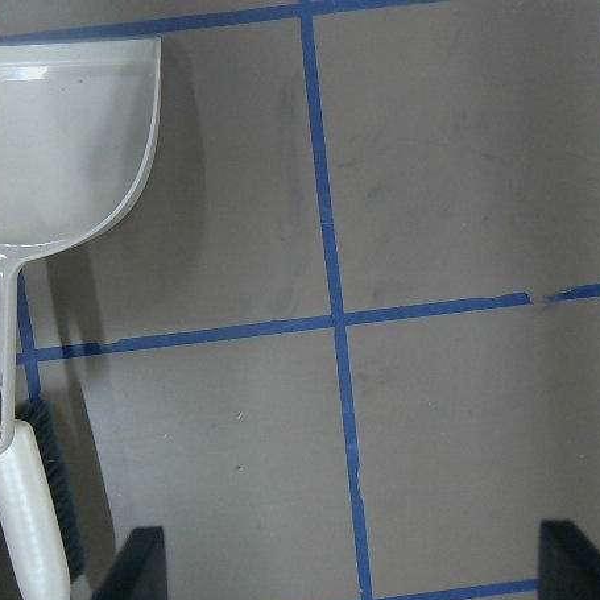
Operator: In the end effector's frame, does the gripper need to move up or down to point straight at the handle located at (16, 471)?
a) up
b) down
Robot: b
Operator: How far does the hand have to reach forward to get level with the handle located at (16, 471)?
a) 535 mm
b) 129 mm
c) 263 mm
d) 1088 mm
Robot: c
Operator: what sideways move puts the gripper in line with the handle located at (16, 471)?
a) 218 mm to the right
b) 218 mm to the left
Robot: b
